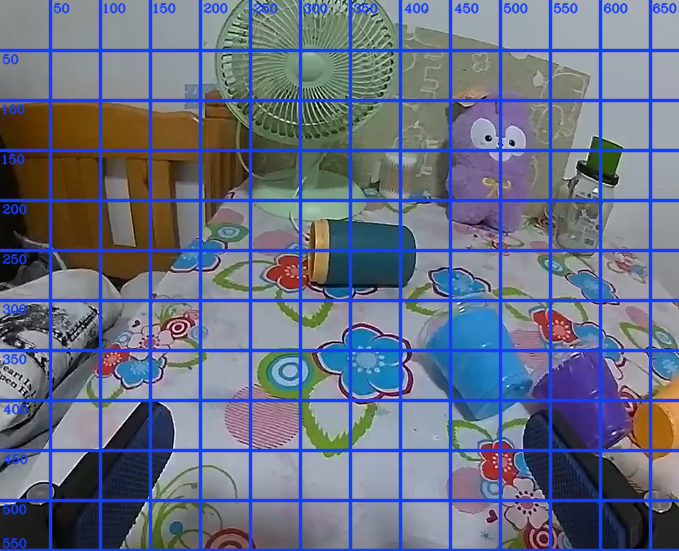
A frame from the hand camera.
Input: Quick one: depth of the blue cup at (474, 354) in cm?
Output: 29.9 cm
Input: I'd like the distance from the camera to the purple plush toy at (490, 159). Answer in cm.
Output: 58.8 cm
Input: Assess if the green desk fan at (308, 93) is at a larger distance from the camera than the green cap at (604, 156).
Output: No
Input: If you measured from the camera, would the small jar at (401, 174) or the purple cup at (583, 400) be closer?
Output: The purple cup
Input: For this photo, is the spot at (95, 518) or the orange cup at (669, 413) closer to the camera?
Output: The spot at (95, 518)
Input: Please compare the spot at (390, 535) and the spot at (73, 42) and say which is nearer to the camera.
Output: The spot at (390, 535)
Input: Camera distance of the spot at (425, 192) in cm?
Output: 72.4 cm
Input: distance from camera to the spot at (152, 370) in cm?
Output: 31.5 cm
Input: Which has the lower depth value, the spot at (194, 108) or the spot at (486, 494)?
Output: The spot at (486, 494)
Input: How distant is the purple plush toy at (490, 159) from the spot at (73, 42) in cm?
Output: 78.0 cm
